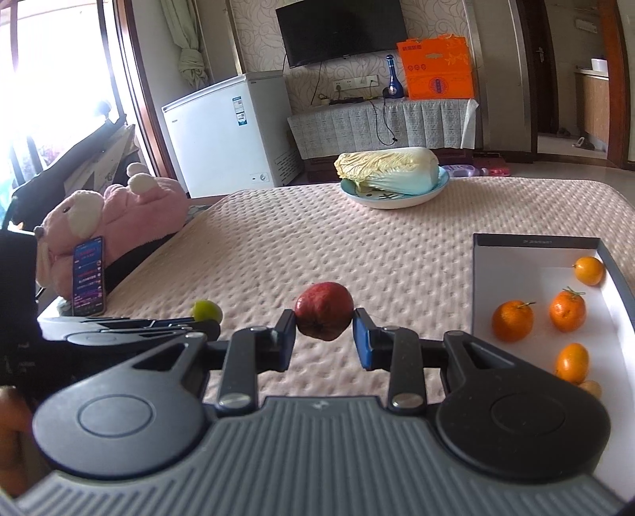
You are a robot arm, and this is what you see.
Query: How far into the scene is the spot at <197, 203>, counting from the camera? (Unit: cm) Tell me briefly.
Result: The depth of the spot at <197, 203> is 76.5 cm.
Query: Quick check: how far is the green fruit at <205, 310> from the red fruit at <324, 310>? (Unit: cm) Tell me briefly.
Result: distance from the green fruit at <205, 310> to the red fruit at <324, 310> is roughly 15.5 cm
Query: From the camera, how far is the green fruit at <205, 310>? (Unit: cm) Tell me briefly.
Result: The green fruit at <205, 310> is at a depth of 24.5 cm.
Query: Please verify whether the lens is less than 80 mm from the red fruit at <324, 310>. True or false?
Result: False
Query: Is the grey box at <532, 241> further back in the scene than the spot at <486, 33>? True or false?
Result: False
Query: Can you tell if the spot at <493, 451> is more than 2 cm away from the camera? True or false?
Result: True
